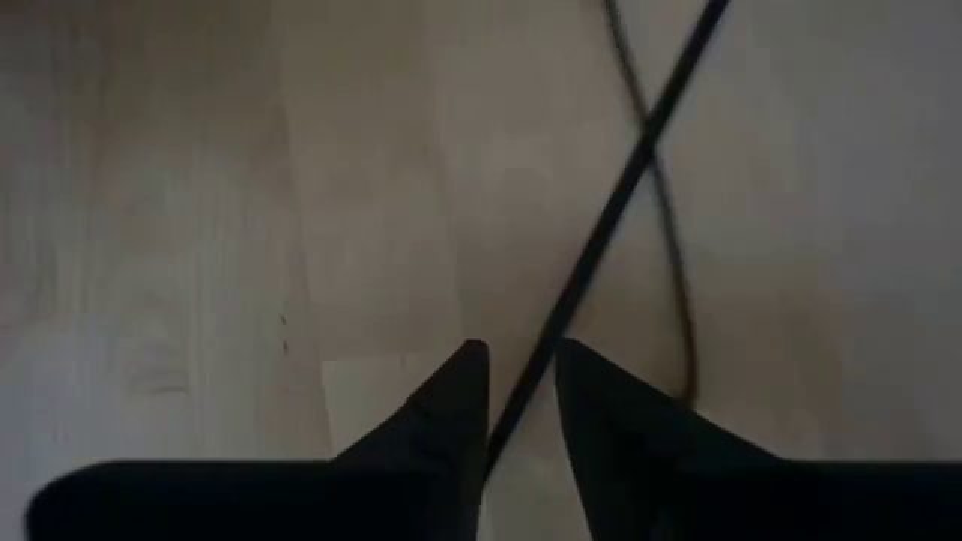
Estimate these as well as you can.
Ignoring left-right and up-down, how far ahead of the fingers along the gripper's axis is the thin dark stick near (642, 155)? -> ~1.0 inches
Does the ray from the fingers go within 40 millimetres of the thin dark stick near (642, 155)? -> nope
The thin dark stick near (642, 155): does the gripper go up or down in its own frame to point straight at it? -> up
